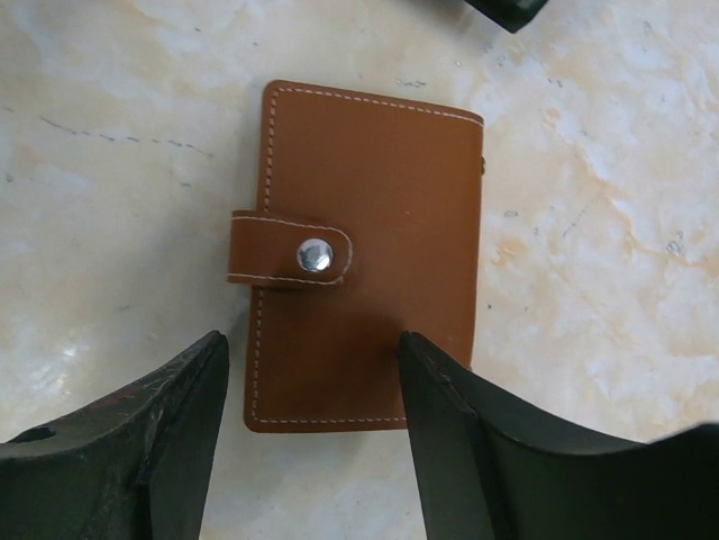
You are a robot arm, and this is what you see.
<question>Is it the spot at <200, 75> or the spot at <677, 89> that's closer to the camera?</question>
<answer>spot at <200, 75></answer>
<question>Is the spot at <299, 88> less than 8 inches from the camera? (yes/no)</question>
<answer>Yes</answer>
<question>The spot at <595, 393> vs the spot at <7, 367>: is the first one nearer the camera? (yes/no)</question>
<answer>No</answer>
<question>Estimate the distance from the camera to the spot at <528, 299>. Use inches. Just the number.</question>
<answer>7.6</answer>
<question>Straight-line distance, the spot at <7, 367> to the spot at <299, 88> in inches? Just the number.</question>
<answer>4.6</answer>
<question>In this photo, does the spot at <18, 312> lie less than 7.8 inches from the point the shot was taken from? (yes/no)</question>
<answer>Yes</answer>
